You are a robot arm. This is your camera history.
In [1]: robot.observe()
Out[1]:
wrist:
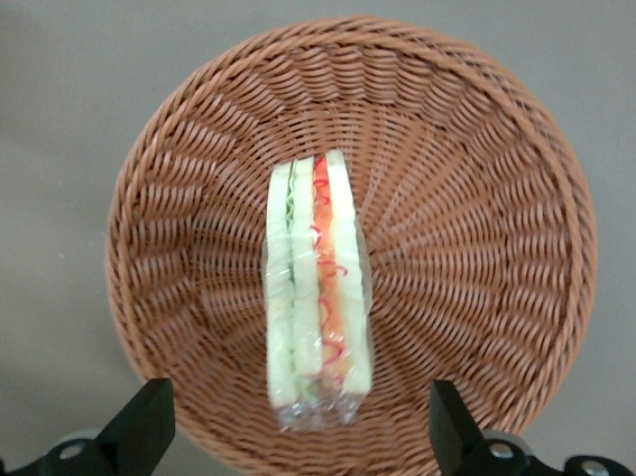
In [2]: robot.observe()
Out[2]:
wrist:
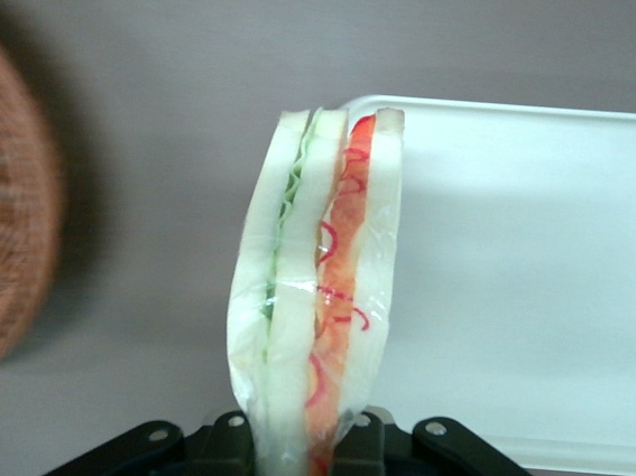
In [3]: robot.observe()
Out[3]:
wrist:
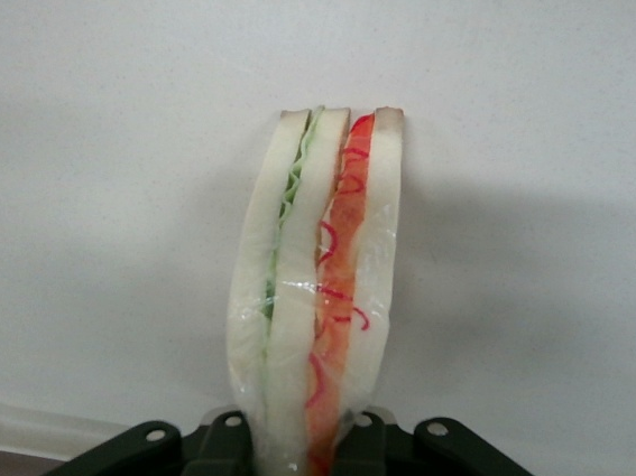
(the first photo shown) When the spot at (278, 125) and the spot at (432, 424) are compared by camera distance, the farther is the spot at (278, 125).
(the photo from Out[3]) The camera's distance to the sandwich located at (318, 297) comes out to twelve centimetres.
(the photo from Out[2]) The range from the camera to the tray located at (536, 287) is twenty-nine centimetres.
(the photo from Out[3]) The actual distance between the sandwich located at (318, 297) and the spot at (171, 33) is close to twelve centimetres.
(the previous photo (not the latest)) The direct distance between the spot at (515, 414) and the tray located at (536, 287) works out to ten centimetres.
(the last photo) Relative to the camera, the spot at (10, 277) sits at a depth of twenty-one centimetres.
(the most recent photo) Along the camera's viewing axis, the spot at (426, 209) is eighteen centimetres out.
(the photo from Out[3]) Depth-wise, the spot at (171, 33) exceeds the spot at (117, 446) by seven centimetres.
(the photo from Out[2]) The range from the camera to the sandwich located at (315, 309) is twelve centimetres.
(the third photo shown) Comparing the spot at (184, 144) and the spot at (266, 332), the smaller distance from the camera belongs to the spot at (266, 332).
